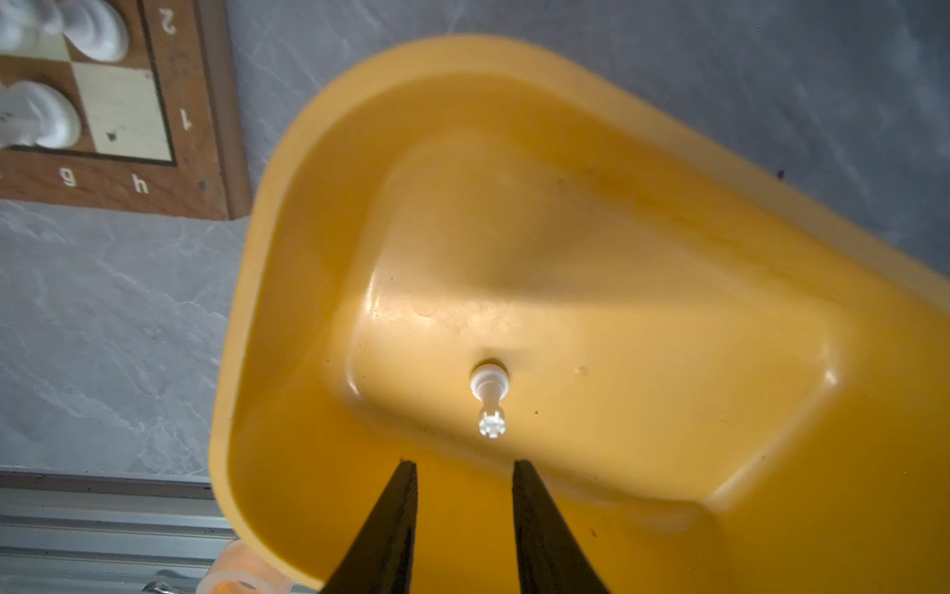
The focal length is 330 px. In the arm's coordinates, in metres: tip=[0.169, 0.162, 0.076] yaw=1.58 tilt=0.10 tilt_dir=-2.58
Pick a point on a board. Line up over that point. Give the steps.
Board: pixel (156, 155)
Where the gripper would land: (467, 351)
Gap right in the image ≈ -0.107 m
Gap up in the image ≈ 0.079 m
Image right, in the arm's axes = (cos(yaw), sin(yaw)) = (cos(1.58), sin(1.58)) = (-0.009, 1.000)
Image up, in the arm's axes = (-sin(yaw), cos(yaw)) = (-1.000, -0.009)
Move = gap right × image right + gap up × image up = -0.107 × (-0.009, 1.000) + 0.079 × (-1.000, -0.009) = (-0.078, -0.108) m
Target = tip + move = (0.169, 0.162) + (-0.078, -0.108) = (0.091, 0.054) m
Length of the move = √((-0.078)² + (-0.108)²) = 0.133 m
Lined up already (within 0.02 m)? 0.133 ≥ 0.02, so no
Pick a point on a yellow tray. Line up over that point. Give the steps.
Yellow tray: pixel (490, 211)
Where the gripper would land: (467, 351)
Gap right in the image ≈ 0.010 m
Gap up in the image ≈ 0.059 m
Image right, in the arm's axes = (cos(yaw), sin(yaw)) = (cos(1.58), sin(1.58)) = (-0.009, 1.000)
Image up, in the arm's axes = (-sin(yaw), cos(yaw)) = (-1.000, -0.009)
Move = gap right × image right + gap up × image up = 0.010 × (-0.009, 1.000) + 0.059 × (-1.000, -0.009) = (-0.059, 0.009) m
Target = tip + move = (0.169, 0.162) + (-0.059, 0.009) = (0.110, 0.171) m
Length of the move = √((-0.059)² + 0.009²) = 0.060 m
Lined up already (within 0.02 m)? 0.060 ≥ 0.02, so no
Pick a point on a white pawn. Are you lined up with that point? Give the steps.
White pawn: pixel (90, 23)
Where the gripper would land: (467, 351)
Gap right in the image ≈ -0.107 m
Gap up in the image ≈ 0.113 m
Image right, in the arm's axes = (cos(yaw), sin(yaw)) = (cos(1.58), sin(1.58)) = (-0.009, 1.000)
Image up, in the arm's axes = (-sin(yaw), cos(yaw)) = (-1.000, -0.009)
Move = gap right × image right + gap up × image up = -0.107 × (-0.009, 1.000) + 0.113 × (-1.000, -0.009) = (-0.112, -0.108) m
Target = tip + move = (0.169, 0.162) + (-0.112, -0.108) = (0.057, 0.054) m
Length of the move = √((-0.112)² + (-0.108)²) = 0.156 m
Lined up (within 0.02 m)? 0.156 ≥ 0.02, so no
